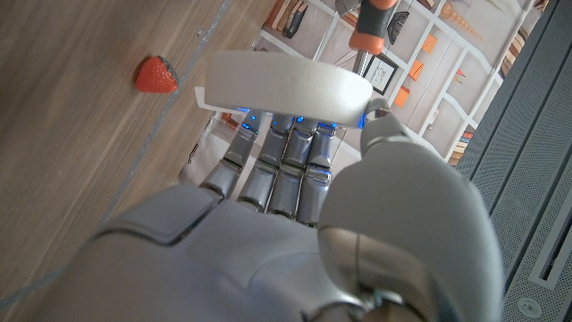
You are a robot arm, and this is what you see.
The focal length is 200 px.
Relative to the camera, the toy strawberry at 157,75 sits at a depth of 24.8 centimeters.
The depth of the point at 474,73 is 73.2 centimeters.
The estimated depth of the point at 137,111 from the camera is 28.7 centimeters.
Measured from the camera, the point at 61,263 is 30.3 centimeters away.
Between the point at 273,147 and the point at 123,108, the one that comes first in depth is the point at 273,147.
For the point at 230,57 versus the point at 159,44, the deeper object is the point at 159,44.
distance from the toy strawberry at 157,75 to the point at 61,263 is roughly 30.7 centimeters
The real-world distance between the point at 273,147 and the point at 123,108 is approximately 24.9 centimeters.
